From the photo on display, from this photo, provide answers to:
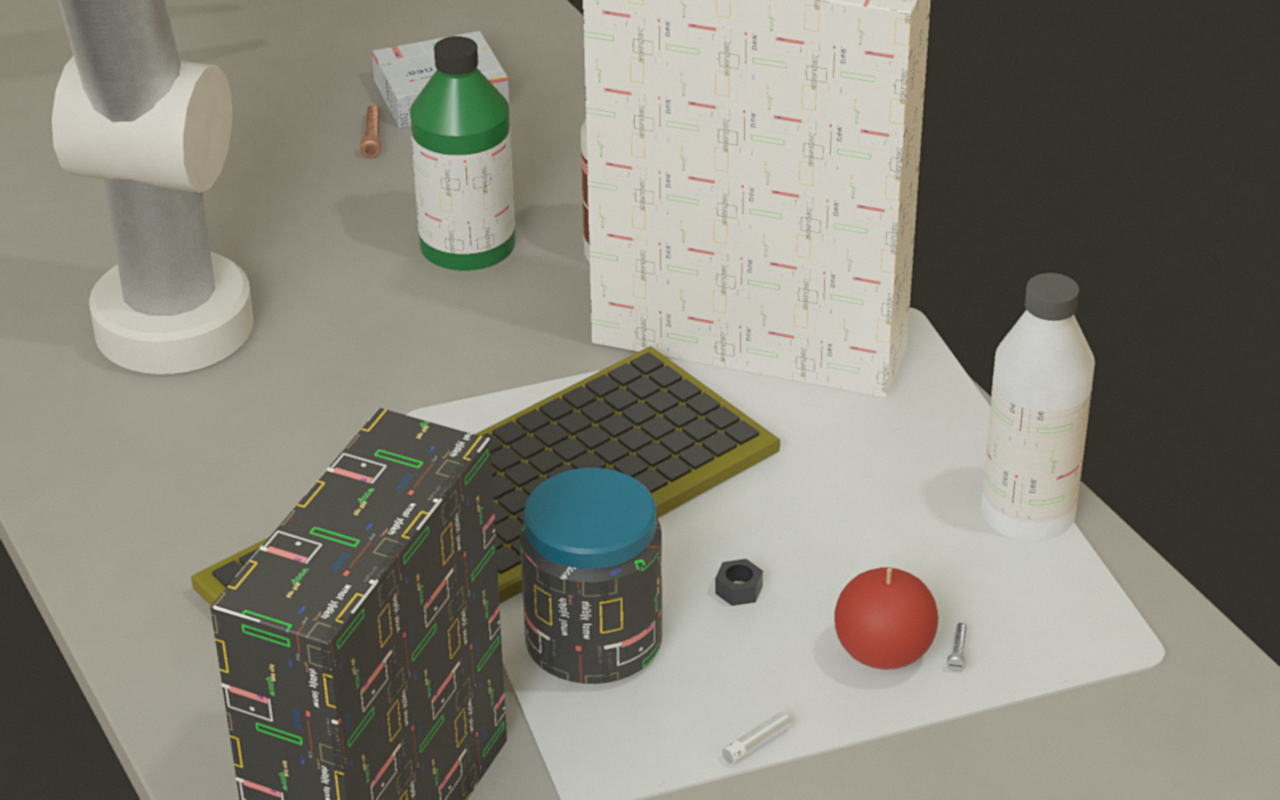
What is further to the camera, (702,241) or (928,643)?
(702,241)

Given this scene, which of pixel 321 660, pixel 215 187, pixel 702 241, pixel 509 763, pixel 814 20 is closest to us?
pixel 321 660

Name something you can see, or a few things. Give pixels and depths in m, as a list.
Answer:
- bolt [371, 134]: 1.938 m
- box [371, 627]: 1.241 m

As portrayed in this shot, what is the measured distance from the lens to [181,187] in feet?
5.410

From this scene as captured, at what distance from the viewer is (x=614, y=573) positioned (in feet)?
4.702

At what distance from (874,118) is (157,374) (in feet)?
1.688

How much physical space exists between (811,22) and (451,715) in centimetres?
47.6

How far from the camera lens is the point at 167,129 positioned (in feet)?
5.300

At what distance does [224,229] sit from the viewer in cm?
186.2

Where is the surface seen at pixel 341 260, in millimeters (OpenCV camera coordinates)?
(-212, -99, 1830)

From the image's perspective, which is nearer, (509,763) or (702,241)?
(509,763)

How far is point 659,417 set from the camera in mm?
1655

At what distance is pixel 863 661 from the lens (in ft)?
4.846

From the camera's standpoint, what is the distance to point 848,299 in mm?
1657

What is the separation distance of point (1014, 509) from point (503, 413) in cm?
34.3

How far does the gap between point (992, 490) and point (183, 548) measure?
1.635ft

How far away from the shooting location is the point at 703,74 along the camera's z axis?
1.589 meters

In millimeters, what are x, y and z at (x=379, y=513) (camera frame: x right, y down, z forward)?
(-129, 56, 1273)
